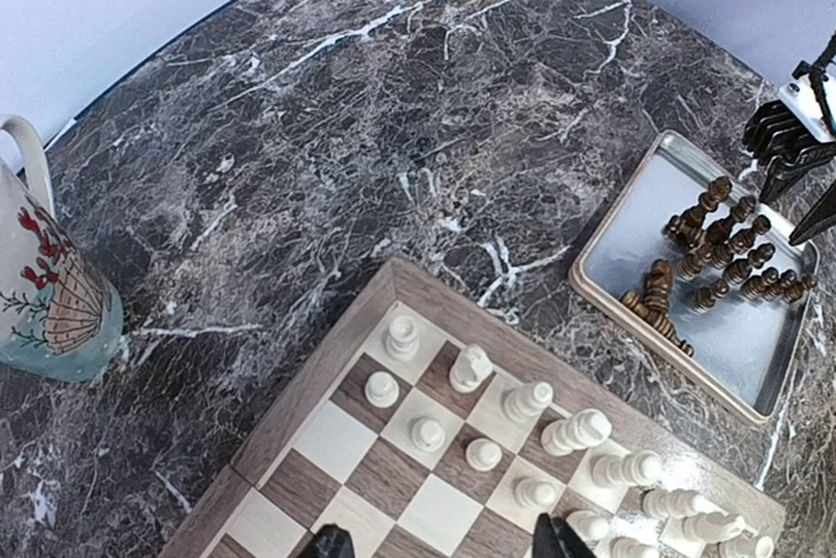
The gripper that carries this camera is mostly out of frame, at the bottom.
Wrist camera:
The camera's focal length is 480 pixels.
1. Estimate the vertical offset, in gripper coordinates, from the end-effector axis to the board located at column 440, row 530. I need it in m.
0.100 metres down
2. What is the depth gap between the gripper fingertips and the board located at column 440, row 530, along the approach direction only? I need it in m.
0.079 metres
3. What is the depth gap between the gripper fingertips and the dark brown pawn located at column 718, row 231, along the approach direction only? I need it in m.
0.228 metres
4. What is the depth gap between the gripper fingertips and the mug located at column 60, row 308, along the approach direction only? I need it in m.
0.105 metres
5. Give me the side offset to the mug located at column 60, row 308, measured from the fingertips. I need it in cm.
18.9 centimetres left
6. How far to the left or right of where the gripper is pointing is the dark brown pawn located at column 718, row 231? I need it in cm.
20.0 centimetres right
